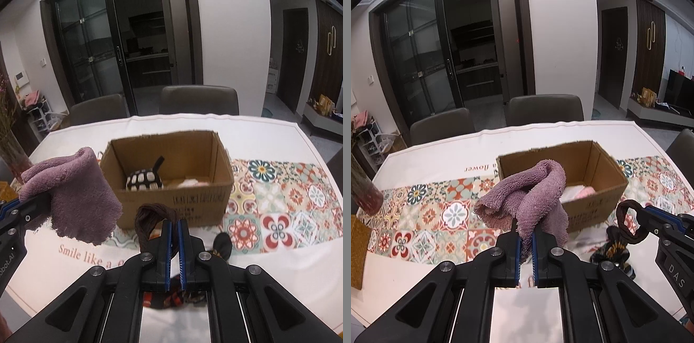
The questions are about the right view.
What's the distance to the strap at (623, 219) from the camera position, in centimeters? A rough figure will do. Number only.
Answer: 14
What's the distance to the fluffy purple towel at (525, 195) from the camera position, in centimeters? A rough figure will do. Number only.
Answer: 11
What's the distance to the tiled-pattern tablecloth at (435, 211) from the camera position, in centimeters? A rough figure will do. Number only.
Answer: 44
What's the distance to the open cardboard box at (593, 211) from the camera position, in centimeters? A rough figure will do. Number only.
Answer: 30
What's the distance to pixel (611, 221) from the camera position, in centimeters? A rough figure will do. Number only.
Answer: 36
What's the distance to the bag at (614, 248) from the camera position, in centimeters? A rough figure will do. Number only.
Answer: 28
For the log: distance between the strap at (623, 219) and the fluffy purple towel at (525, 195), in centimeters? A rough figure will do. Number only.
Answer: 11
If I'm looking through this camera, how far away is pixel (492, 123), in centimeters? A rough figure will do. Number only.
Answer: 232
